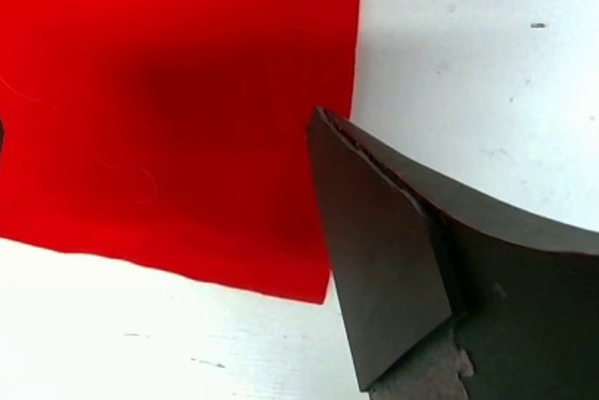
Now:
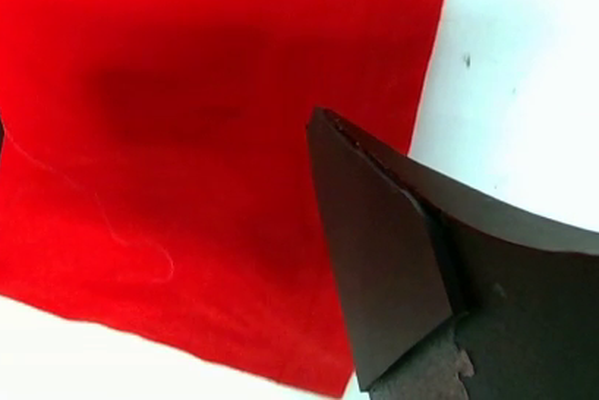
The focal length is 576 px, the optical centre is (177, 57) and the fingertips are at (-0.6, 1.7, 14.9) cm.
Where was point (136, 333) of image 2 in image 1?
[129, 259]
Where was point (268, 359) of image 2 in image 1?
[254, 277]
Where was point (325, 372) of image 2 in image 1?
[306, 282]
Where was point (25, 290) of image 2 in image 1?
[30, 233]
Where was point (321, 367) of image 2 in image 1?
[303, 278]
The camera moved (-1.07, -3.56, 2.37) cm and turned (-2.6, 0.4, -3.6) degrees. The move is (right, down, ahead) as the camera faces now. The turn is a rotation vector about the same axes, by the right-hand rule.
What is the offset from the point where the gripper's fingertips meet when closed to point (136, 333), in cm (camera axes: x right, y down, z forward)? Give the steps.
Match in image 1: (129, 259)
Lens distortion: small
Corrected for the turn = (129, 259) rotated by (2.6, -0.4, 3.6) degrees = (114, 227)
Parallax in y = 227 − 333 = -106 px
Pixels from centre = 227 − 57 = 170 px
Depth = (focal length × move down − pixels from centre × move ahead) ÷ parallax = (576 × (-3.56) − 170 × 2.37) ÷ (-106) = (-2050.56 − 402.9) ÷ (-106) = -2453.46 ÷ (-106) = 23.1 cm
Right of the camera = (x − centre x) × depth ÷ focal length = (136 − 177) × 23.1 ÷ 576 = -1.6 cm
Down from the camera = (y − centre y) × depth ÷ focal length = (333 − 57) × 23.1 ÷ 576 = 11.1 cm
Offset = (right, down, depth) − fingertips = (-1.6, 11.1, 23.1) − (-0.6, 1.7, 14.9) = (-1.0, 9.4, 8.2) cm
If I closed now, would that point be between the fingertips? no
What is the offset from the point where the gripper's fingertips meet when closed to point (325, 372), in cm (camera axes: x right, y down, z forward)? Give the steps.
Match in image 1: (306, 282)
Lens distortion: small
Corrected for the turn = (306, 282) rotated by (2.6, -0.4, 3.6) degrees = (286, 259)
Parallax in y = 259 − 372 = -113 px
Pixels from centre = 259 − 57 = 202 px
Depth = (focal length × move down − pixels from centre × move ahead) ÷ parallax = (576 × (-3.56) − 202 × 2.37) ÷ (-113) = (-2050.56 − 478.74) ÷ (-113) = -2529.3 ÷ (-113) = 22.4 cm
Right of the camera ≈ 5.8 cm
Down from the camera ≈ 12.4 cm
Offset = (right, down, depth) − fingertips = (5.8, 12.4, 22.4) − (-0.6, 1.7, 14.9) = (6.4, 10.7, 7.5) cm
If I closed now, would that point be between the fingertips? no
